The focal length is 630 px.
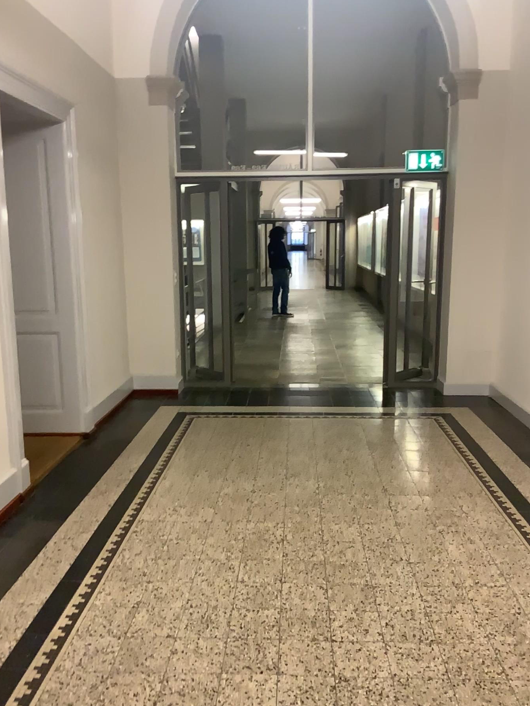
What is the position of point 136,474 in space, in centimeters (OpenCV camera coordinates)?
(-83, 79, 410)

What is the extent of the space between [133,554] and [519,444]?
283cm

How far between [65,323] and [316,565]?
2.76 metres

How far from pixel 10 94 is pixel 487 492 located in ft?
11.8

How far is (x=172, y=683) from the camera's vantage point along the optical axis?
2.20 metres

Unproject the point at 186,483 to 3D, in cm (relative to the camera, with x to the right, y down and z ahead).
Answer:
(-49, 82, 396)

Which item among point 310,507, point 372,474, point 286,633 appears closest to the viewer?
point 286,633

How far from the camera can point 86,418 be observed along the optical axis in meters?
4.91

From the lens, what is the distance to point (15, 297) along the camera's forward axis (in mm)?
4650

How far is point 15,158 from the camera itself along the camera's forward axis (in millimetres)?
4241

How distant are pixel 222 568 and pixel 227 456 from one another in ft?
4.98

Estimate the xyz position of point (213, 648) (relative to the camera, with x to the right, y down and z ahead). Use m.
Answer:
(-0.19, 1.11, 2.38)

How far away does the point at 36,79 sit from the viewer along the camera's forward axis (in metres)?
4.02

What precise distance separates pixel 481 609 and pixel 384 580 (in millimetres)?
425

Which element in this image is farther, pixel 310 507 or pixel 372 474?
pixel 372 474

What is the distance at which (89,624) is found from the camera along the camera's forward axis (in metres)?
2.53

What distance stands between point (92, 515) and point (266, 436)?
5.59 feet

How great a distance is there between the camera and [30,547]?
10.3ft

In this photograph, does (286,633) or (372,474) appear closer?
(286,633)

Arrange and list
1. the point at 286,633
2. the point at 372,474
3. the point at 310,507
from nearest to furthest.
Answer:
1. the point at 286,633
2. the point at 310,507
3. the point at 372,474

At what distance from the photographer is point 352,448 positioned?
15.1ft

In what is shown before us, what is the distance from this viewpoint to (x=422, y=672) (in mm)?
2248

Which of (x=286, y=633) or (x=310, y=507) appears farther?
(x=310, y=507)
